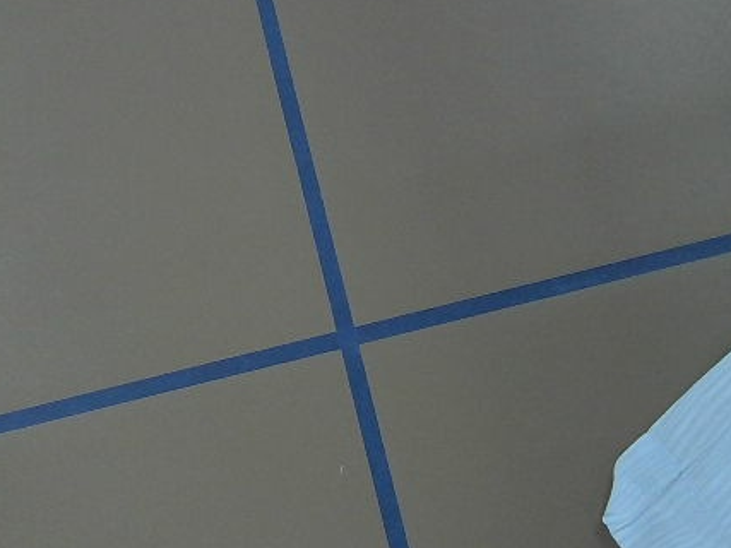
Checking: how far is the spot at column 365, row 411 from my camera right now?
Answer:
42.8 cm
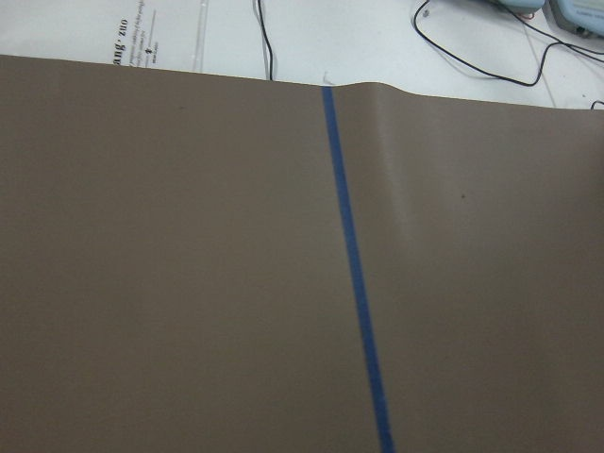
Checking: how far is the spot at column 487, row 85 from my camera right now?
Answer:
63.6 cm
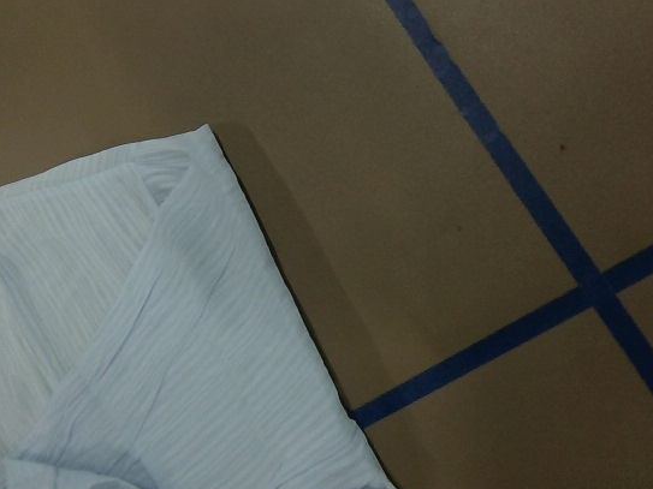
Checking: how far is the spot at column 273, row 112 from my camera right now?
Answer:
28.2 cm
